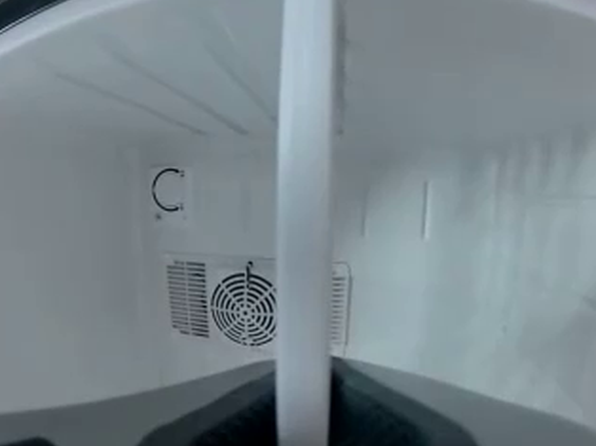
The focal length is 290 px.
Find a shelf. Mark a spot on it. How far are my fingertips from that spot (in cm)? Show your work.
Where the fingertips would meet: pixel (295, 355), depth ≈ 10.7 cm
Shelf: pixel (312, 116), depth ≈ 6.9 cm
Ahead = object depth - fingertip depth = 6.9 - 10.7 = -3.8 cm
Right of the fingertips ≈ 0.7 cm
Down from the fingertips ≈ -7.9 cm
Distance = √(ahead² + right² + down²) = √((-3.8)² + 0.7² + (-7.9)²) = 8.8 cm
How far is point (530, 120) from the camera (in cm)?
15.1
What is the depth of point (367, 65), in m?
0.12
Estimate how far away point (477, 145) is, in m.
0.21
